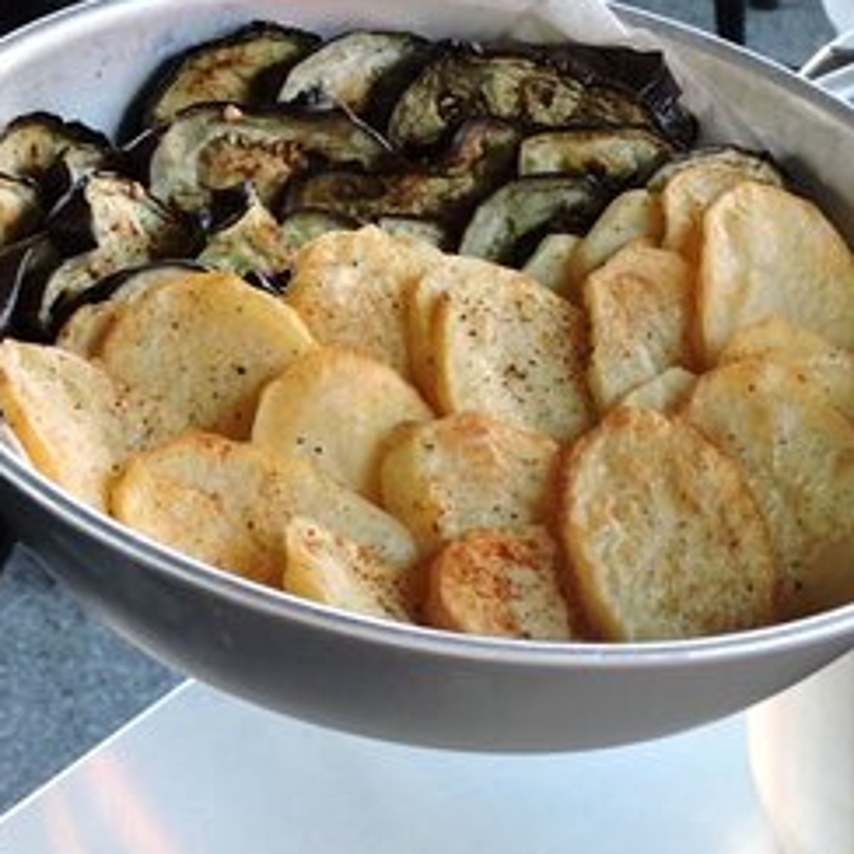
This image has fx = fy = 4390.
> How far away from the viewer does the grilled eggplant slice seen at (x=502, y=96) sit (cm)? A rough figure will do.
124 cm
